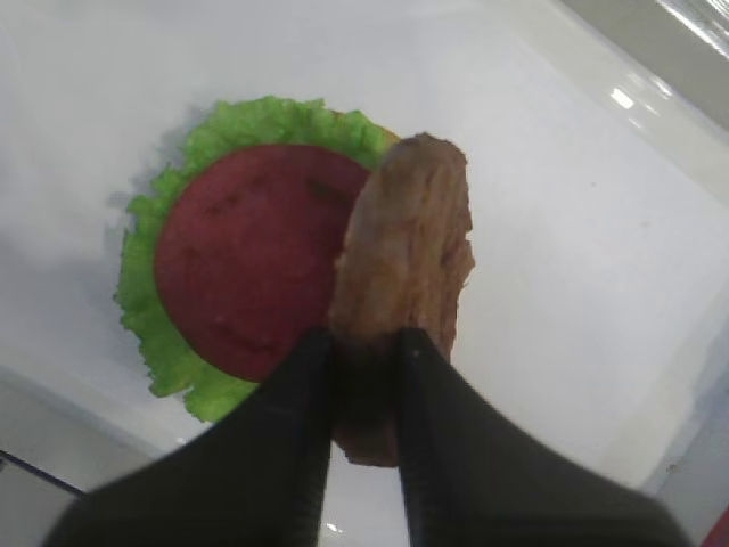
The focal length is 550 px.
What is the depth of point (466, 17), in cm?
21.4
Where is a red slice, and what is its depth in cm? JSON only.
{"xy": [248, 245], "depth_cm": 18.9}
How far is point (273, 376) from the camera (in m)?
0.093
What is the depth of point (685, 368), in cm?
24.2
